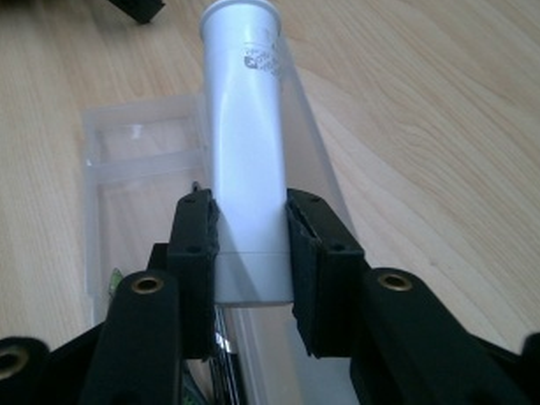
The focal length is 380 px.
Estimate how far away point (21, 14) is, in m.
0.306
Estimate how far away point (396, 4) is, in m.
0.304
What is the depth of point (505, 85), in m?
0.265
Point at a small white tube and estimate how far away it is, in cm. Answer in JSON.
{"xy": [252, 224], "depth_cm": 9.5}
